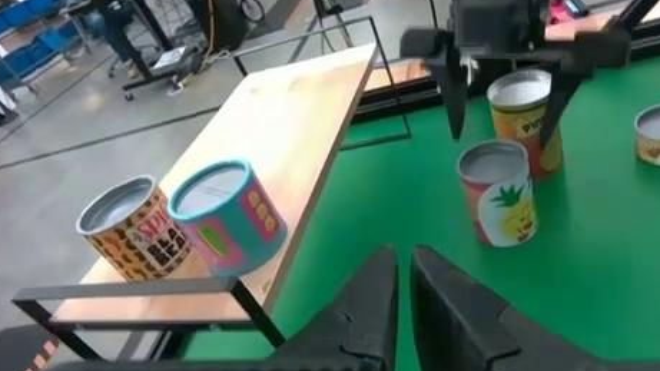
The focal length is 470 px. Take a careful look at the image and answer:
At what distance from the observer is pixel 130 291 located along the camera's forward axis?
31.0 centimetres

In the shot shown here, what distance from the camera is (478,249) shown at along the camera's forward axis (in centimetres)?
44.8

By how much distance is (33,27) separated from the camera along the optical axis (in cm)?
520.5

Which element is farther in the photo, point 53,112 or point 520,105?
point 53,112

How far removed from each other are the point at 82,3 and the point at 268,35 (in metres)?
1.43

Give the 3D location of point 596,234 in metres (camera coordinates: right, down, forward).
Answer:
(0.244, 0.045, 0.409)

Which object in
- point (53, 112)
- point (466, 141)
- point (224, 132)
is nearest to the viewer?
point (224, 132)

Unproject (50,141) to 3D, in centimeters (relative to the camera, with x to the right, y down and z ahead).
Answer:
(-238.8, -38.2, 410.8)

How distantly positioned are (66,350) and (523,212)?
7.120ft

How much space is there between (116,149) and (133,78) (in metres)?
1.19

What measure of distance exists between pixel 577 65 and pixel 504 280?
0.19 meters

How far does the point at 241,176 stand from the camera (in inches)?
12.52

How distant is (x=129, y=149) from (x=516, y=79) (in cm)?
326.2

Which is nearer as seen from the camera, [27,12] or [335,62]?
[335,62]

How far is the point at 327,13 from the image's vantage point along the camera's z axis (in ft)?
3.63

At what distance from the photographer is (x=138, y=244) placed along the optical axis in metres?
0.34

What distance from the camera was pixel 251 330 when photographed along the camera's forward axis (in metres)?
0.30

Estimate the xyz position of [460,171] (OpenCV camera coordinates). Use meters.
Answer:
(0.118, -0.013, 0.413)

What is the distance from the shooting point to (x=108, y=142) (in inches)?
140.59

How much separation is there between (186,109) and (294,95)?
10.293 feet

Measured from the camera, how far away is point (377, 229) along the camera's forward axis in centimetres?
52.6

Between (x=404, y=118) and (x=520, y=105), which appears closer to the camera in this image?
(x=520, y=105)

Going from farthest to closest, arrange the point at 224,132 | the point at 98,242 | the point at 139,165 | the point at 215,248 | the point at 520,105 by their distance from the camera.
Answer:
the point at 139,165, the point at 224,132, the point at 520,105, the point at 98,242, the point at 215,248
